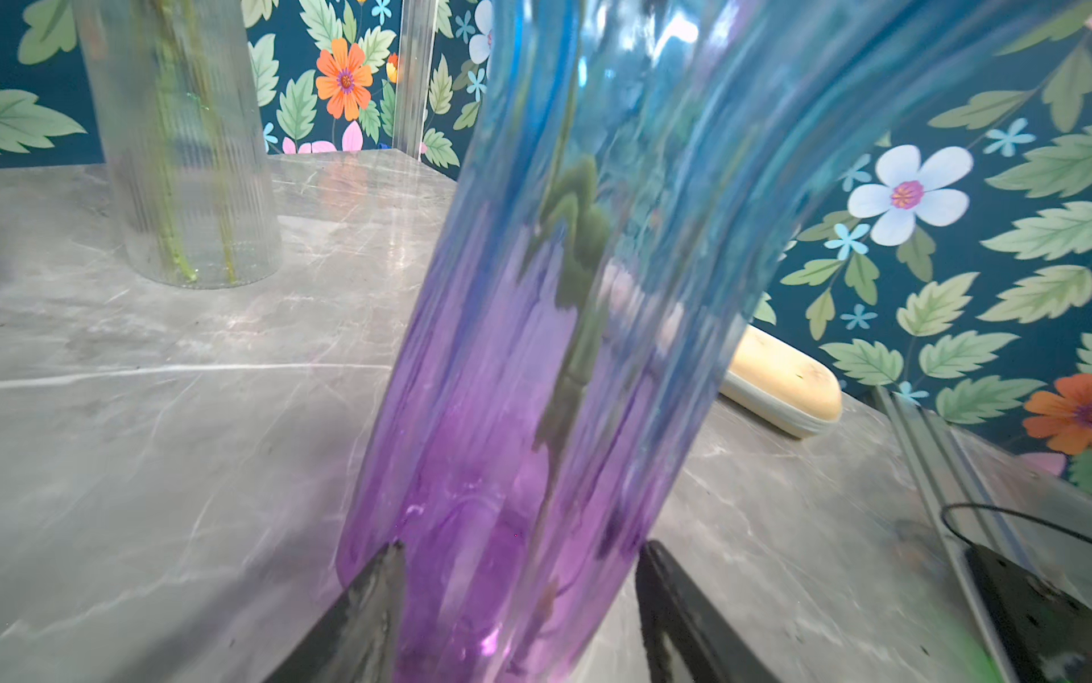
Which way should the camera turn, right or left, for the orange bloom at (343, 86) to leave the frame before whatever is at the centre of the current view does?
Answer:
Right
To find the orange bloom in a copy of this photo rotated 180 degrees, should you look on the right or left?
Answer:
Right
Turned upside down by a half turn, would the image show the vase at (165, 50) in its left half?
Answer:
No
